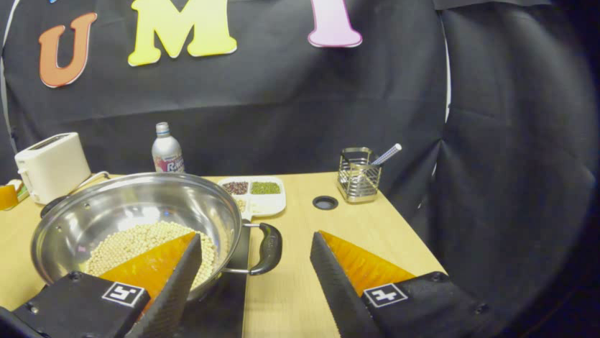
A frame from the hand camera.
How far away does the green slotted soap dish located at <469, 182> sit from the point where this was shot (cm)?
No green slotted soap dish visible
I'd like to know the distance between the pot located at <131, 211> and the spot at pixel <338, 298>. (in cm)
33.5
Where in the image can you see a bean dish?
<256, 189>
